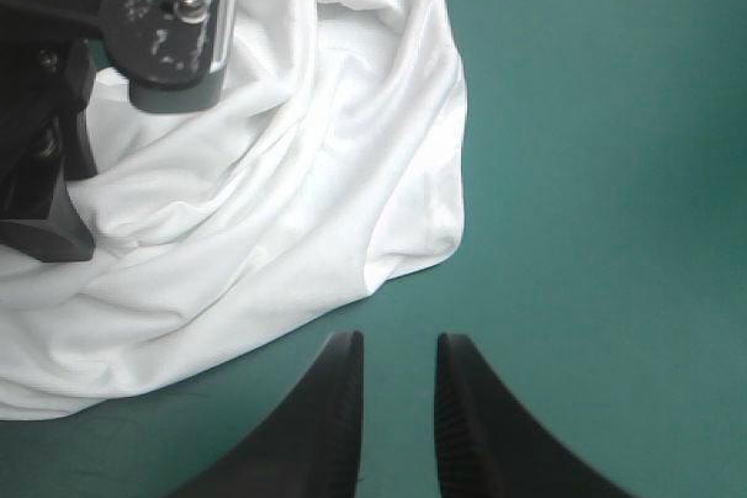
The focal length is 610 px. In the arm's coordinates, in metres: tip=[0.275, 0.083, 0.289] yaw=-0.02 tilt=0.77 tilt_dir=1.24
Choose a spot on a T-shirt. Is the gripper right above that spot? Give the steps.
T-shirt: pixel (271, 195)
Going straight down, the gripper lands at: (278, 418)
Gap right in the picture ≈ -0.014 m
Gap up in the picture ≈ 0.118 m
Picture right, in the arm's axes = (cos(yaw), sin(yaw)) = (cos(-0.02), sin(-0.02)) = (1.000, -0.020)
Picture up, in the arm's axes = (-sin(yaw), cos(yaw)) = (0.020, 1.000)
Move = gap right × picture right + gap up × picture up = -0.014 × (1.000, -0.020) + 0.118 × (0.020, 1.000) = (-0.012, 0.118) m
Target = tip + move = (0.275, 0.083) + (-0.012, 0.118) = (0.263, 0.201) m
Length of the move = √((-0.012)² + 0.118²) = 0.119 m
Lined up (within 0.02 m)? 0.119 ≥ 0.02, so no
